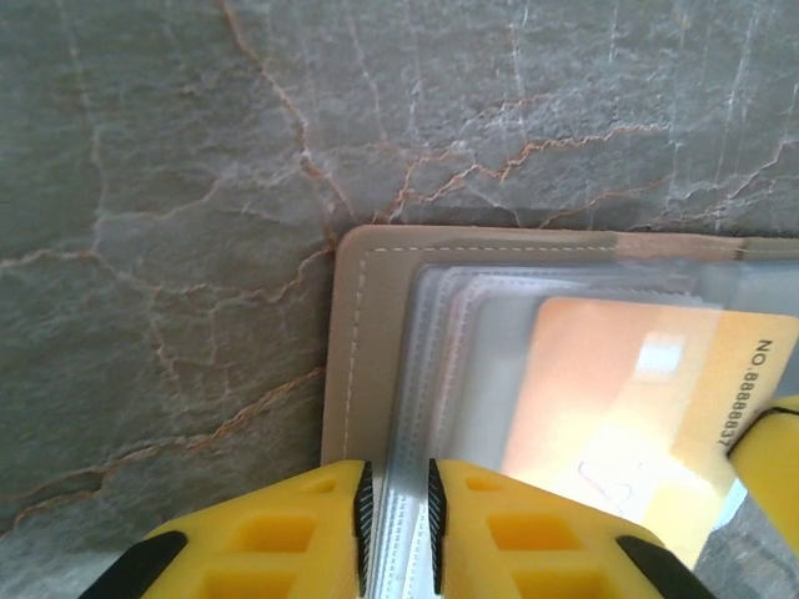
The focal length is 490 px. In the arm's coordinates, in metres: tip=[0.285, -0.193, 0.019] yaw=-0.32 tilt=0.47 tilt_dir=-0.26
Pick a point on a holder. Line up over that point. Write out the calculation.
Holder: pixel (353, 374)
Where the gripper would land: (396, 477)
Offset right in the image ~ -0.006 m
Offset up in the image ~ 0.023 m
Image right, in the arm's axes = (cos(yaw), sin(yaw)) = (cos(-0.32), sin(-0.32)) = (0.949, -0.315)
Image up, in the arm's axes = (-sin(yaw), cos(yaw)) = (0.315, 0.949)
Move = offset right * image right + offset up * image up = -0.006 * (0.949, -0.315) + 0.023 * (0.315, 0.949) = (0.002, 0.024) m
New position = tip + move = (0.285, -0.193) + (0.002, 0.024) = (0.287, -0.169) m
Distance to move = sqrt(0.002**2 + 0.024**2) = 0.024 m
Lined up before the move (within 0.02 m)? 0.024 >= 0.02, so no
